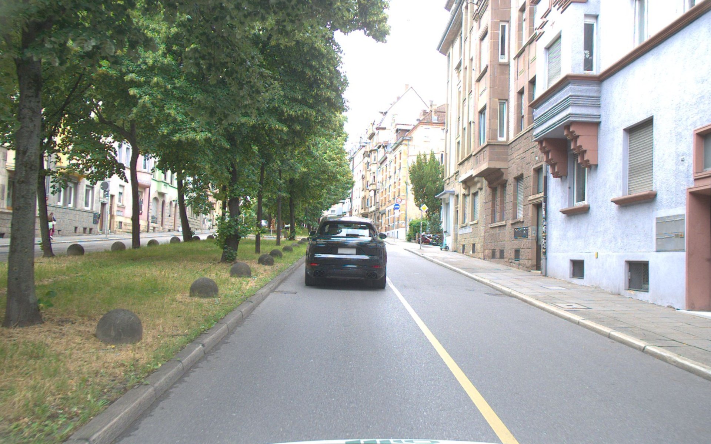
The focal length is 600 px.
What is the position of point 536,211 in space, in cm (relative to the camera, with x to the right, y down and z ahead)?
(633, -23, 2168)

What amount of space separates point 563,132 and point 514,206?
6.96 metres

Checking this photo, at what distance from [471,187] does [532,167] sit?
10.9 meters

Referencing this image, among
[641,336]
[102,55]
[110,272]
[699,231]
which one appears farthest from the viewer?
[110,272]

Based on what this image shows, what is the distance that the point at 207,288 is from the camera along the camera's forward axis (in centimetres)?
1020

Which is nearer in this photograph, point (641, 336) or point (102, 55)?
point (102, 55)

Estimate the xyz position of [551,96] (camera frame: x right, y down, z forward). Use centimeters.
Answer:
(559, -341, 1759)

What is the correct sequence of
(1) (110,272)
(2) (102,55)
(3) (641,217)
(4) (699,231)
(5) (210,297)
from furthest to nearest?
(3) (641,217) → (1) (110,272) → (4) (699,231) → (5) (210,297) → (2) (102,55)

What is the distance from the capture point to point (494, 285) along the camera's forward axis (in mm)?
16918

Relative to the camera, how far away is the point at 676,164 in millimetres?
12332

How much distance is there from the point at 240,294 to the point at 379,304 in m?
2.71

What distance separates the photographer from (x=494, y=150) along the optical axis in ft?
82.4

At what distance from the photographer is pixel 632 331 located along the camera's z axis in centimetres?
936

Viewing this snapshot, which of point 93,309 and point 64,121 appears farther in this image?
point 64,121

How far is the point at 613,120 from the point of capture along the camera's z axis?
15301mm

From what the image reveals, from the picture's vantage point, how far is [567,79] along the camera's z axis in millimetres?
16039

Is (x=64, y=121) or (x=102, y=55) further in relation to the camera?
(x=64, y=121)

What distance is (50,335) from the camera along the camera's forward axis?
662 centimetres

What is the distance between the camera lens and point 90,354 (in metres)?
5.96

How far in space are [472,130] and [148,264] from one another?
63.5 feet

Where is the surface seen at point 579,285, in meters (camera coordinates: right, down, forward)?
(6.01, 1.77, 16.46)

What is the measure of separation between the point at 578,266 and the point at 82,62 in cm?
1467

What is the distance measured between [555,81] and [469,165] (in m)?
13.3
